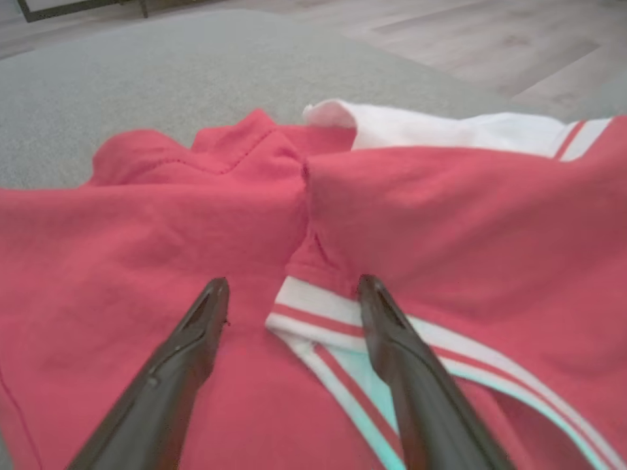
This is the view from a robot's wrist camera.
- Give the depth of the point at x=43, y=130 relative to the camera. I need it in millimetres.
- Approx. 214 mm.
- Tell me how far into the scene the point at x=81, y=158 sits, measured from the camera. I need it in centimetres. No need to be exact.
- Approx. 19 cm.
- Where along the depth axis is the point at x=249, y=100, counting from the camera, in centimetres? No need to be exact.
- Approx. 24 cm.
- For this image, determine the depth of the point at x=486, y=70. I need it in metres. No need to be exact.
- Approx. 1.33 m.
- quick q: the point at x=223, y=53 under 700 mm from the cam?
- Yes.
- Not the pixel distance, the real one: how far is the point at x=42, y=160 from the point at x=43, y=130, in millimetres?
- Approx. 43 mm.
